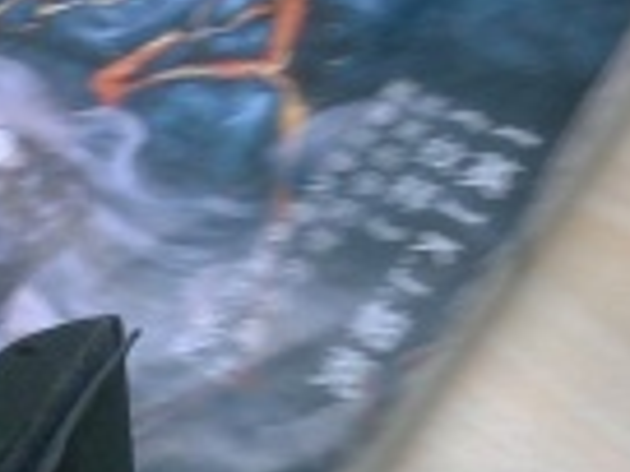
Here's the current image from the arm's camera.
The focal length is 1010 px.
Not the pixel distance, the real one: how far is the surface at x=377, y=224 from the surface at x=414, y=48?
1.5 inches.
Tell me: the surface at x=414, y=48 or the surface at x=437, y=423, which is nearer the camera?
The surface at x=437, y=423.
i need the depth for the surface at x=548, y=67
6.9 inches.
From where this photo was taken, how far away is the surface at x=377, y=224?
6.5 inches.
